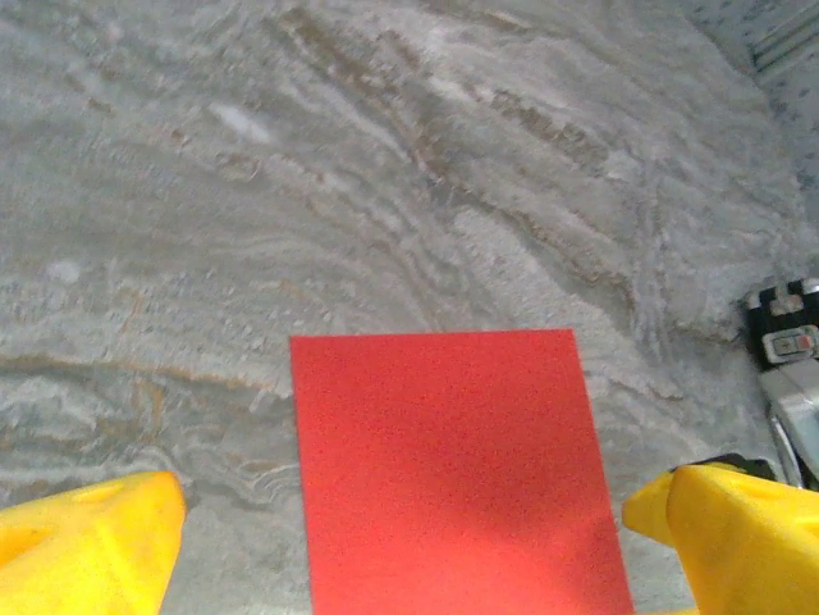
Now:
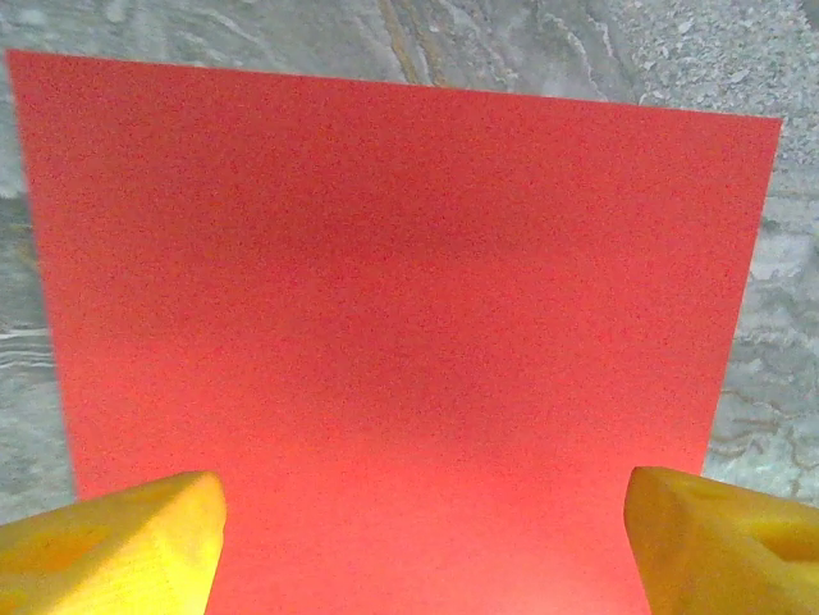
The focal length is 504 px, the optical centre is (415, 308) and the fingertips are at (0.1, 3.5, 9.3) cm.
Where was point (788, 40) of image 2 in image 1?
[562, 299]
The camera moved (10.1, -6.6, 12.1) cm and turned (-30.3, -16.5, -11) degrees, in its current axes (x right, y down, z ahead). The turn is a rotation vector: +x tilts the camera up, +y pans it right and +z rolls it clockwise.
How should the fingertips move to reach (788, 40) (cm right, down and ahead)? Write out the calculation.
Same point in image 1: (562, 299)
Lens distortion: small, but the parallax is too slight for a reliable depth
Depth ≈ 14.0 cm
Right of the camera = (x − centre x) × depth / focal length = (788 − 415) × 14.0 / 504 = 10.4 cm
Down from the camera = (y − centre y) × depth / focal length = (40 − 308) × 14.0 / 504 = -7.4 cm
Offset = (right, down, depth) − fingertips = (10.4, -7.4, 14.0) − (0.1, 3.5, 9.3) = (10.3, -10.9, 4.7) cm
If I closed now, would that point be between the fingertips? no
